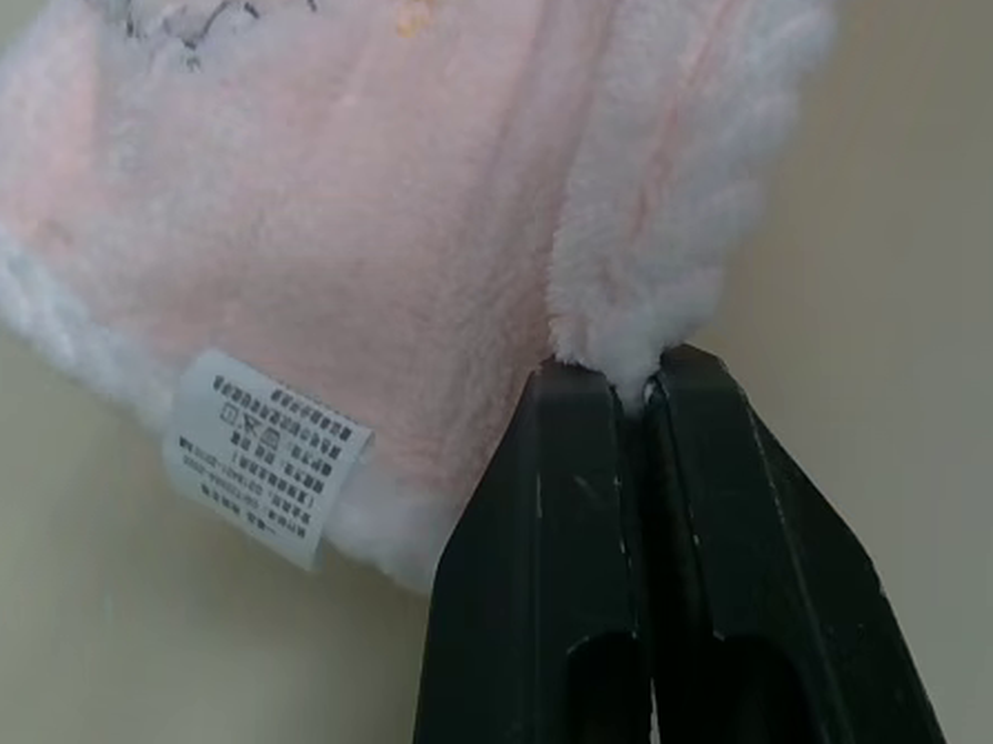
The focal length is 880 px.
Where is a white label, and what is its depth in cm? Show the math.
Location: (269, 454)
Edge pixels: (224, 514), (289, 390)
Size in the image = sqrt((289 - 224)**2 + (514 - 390)**2) = 140 px
Actual size ~ 1.7 cm
Depth = focal length * actual size / size in the image = 880 * 1.7 / 140 = 10.7 cm
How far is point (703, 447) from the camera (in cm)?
7.0
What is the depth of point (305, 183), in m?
0.123
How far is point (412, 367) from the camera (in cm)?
10.6
